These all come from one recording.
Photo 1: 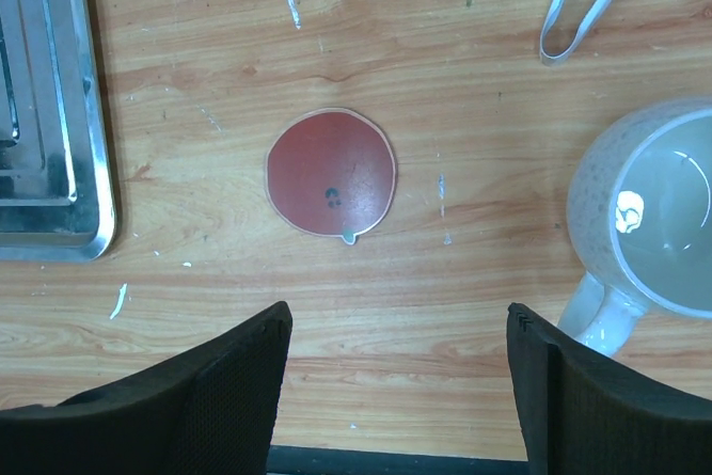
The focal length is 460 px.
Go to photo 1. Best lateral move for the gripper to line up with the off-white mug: right.
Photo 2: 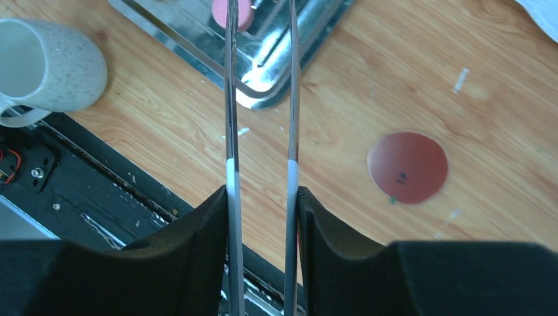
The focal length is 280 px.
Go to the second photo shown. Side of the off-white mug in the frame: left.
